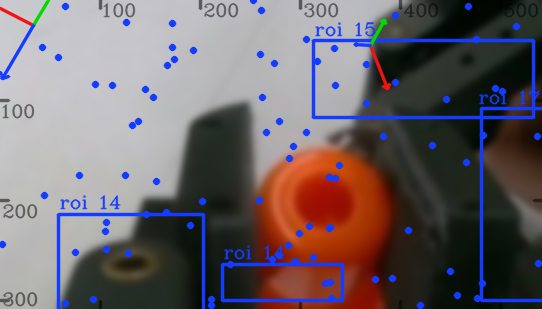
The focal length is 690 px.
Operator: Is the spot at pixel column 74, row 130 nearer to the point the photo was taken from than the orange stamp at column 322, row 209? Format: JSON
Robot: {"value": false}
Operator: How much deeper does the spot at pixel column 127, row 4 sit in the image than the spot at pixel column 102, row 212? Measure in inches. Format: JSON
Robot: {"value_in": 3.7}
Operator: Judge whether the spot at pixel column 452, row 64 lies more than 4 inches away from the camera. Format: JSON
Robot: {"value": true}
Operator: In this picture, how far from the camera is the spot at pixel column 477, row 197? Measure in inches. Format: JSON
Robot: {"value_in": 3.2}
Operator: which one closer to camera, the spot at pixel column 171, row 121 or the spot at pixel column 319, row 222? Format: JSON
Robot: {"value": "spot at pixel column 319, row 222"}
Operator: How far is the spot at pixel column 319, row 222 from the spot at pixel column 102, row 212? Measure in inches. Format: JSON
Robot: {"value_in": 6.1}
